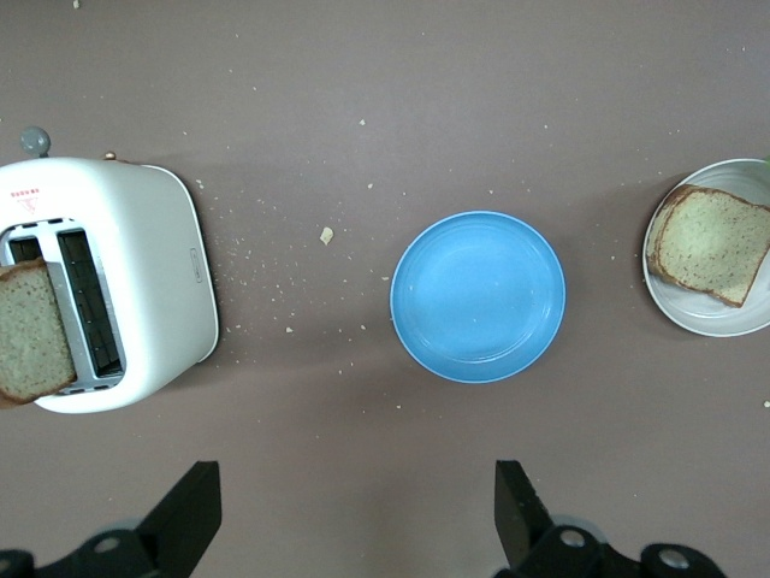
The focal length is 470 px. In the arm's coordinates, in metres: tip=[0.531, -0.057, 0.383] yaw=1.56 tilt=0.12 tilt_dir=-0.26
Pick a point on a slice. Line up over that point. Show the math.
Slice: pixel (36, 358)
Going straight down, the gripper lands at: (389, 278)
Gap right in the image ~ -0.281 m
Gap up in the image ~ -0.027 m
Image right, in the arm's axes = (cos(yaw), sin(yaw)) = (cos(1.56), sin(1.56)) = (0.011, 1.000)
Image up, in the arm's axes = (-sin(yaw), cos(yaw)) = (-1.000, 0.011)
Move = gap right * image right + gap up * image up = -0.281 * (0.011, 1.000) + (-0.027) * (-1.000, 0.011) = (0.024, -0.281) m
Target = tip + move = (0.531, -0.057) + (0.024, -0.281) = (0.555, -0.338) m
Distance to move = sqrt(0.024**2 + (-0.281)**2) = 0.282 m
Already lined up (within 0.02 m)? 0.282 >= 0.02, so no
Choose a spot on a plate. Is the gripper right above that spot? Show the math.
Plate: pixel (477, 289)
Going straight down, the gripper lands at: (389, 278)
Gap right in the image ~ 0.101 m
Gap up in the image ~ -0.013 m
Image right, in the arm's axes = (cos(yaw), sin(yaw)) = (cos(1.56), sin(1.56)) = (0.011, 1.000)
Image up, in the arm's axes = (-sin(yaw), cos(yaw)) = (-1.000, 0.011)
Move = gap right * image right + gap up * image up = 0.101 * (0.011, 1.000) + (-0.013) * (-1.000, 0.011) = (0.014, 0.101) m
Target = tip + move = (0.531, -0.057) + (0.014, 0.101) = (0.545, 0.044) m
Distance to move = sqrt(0.014**2 + 0.101**2) = 0.102 m
Lined up (within 0.02 m)? 0.102 >= 0.02, so no
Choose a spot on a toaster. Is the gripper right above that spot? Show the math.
Toaster: pixel (113, 228)
Going straight down, the gripper lands at: (389, 278)
Gap right in the image ~ -0.223 m
Gap up in the image ~ 0.074 m
Image right, in the arm's axes = (cos(yaw), sin(yaw)) = (cos(1.56), sin(1.56)) = (0.011, 1.000)
Image up, in the arm's axes = (-sin(yaw), cos(yaw)) = (-1.000, 0.011)
Move = gap right * image right + gap up * image up = -0.223 * (0.011, 1.000) + 0.074 * (-1.000, 0.011) = (-0.076, -0.222) m
Target = tip + move = (0.531, -0.057) + (-0.076, -0.222) = (0.455, -0.279) m
Distance to move = sqrt((-0.076)**2 + (-0.222)**2) = 0.235 m
Lined up (within 0.02 m)? 0.235 >= 0.02, so no
